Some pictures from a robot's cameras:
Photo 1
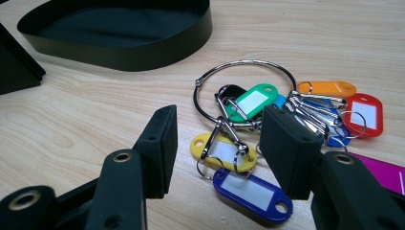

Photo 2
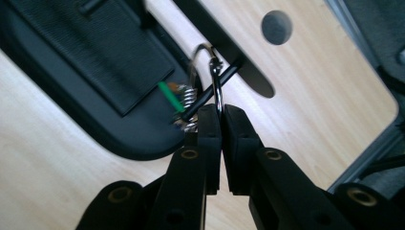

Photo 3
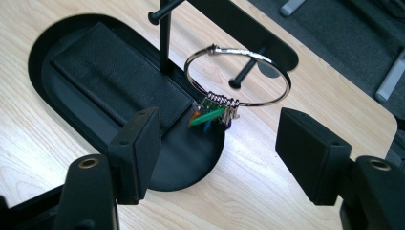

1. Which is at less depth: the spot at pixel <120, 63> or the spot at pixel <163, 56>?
The spot at pixel <163, 56>
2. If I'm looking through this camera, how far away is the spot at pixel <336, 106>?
366mm
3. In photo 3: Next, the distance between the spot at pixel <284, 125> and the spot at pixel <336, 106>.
338mm
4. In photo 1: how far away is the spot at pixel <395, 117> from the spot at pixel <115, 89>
235mm
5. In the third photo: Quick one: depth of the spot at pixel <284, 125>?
95mm
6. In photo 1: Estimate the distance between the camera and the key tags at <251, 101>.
161mm
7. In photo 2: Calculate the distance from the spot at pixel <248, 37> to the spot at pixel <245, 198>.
241mm
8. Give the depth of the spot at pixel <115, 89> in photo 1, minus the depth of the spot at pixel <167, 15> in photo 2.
-70mm
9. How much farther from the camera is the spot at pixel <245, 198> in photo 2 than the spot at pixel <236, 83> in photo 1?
129mm
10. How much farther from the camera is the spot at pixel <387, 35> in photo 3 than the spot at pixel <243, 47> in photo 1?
1194mm
